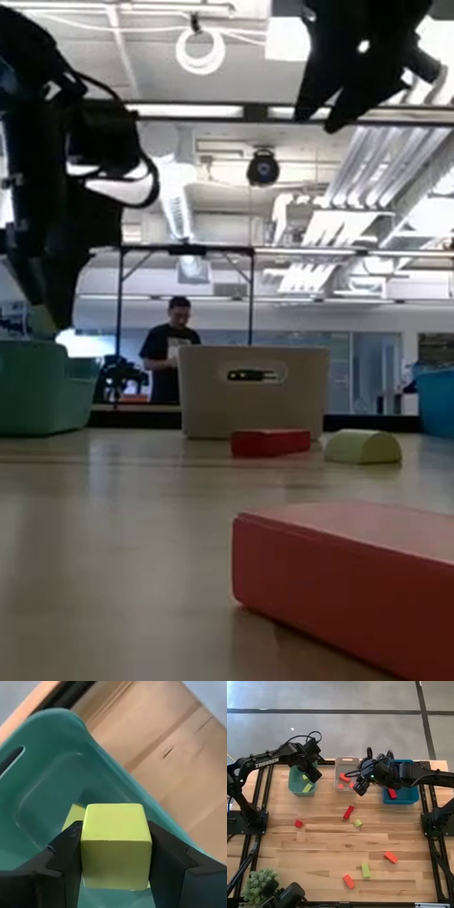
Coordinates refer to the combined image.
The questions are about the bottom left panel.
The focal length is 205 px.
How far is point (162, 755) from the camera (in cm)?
21.2
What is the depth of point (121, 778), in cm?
20.6
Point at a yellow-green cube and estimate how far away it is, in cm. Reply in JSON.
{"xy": [116, 844], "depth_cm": 8.1}
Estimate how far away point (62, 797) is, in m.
0.226
